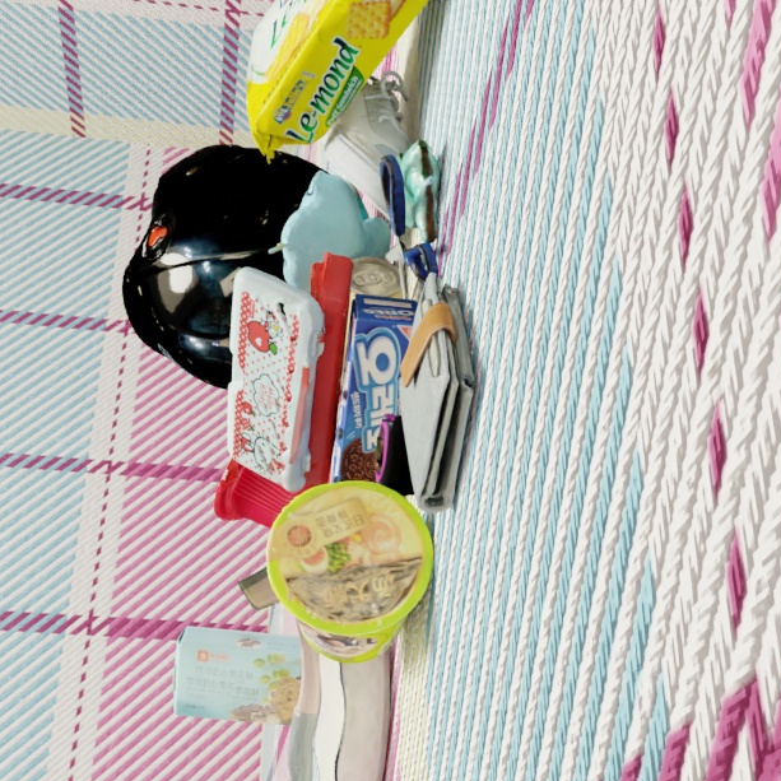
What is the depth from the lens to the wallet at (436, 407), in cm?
74.2
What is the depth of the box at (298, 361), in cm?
94.6
